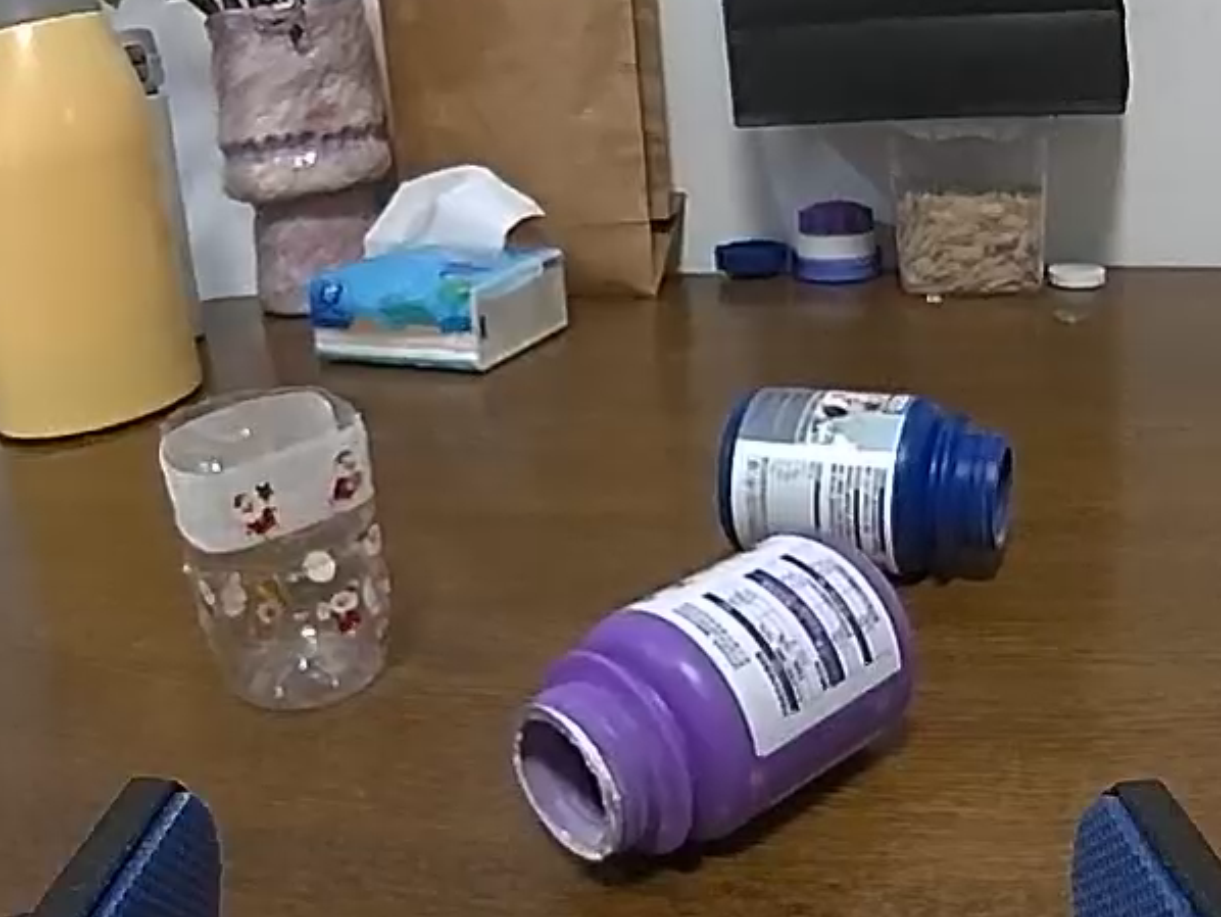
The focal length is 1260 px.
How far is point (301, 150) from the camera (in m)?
0.870
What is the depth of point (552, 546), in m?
0.499
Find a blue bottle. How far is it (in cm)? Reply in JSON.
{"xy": [897, 483], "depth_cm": 41.1}
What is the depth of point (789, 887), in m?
0.294
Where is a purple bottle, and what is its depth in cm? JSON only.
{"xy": [750, 677], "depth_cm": 29.3}
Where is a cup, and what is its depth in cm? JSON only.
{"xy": [274, 509], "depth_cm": 36.2}
